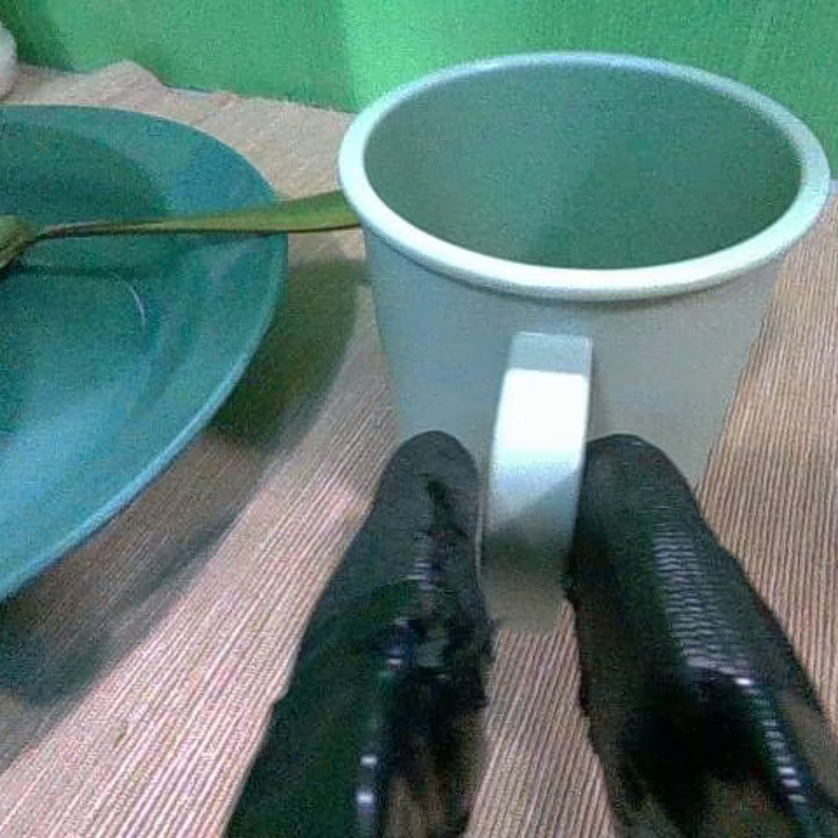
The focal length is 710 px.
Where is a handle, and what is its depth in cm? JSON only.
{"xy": [536, 453], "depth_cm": 8.5}
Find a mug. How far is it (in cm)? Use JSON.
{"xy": [583, 219], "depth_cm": 16.7}
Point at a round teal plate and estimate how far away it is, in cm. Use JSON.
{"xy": [79, 370], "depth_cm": 19.2}
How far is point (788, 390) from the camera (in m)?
0.184
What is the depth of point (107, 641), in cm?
14.2
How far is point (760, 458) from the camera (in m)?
0.168
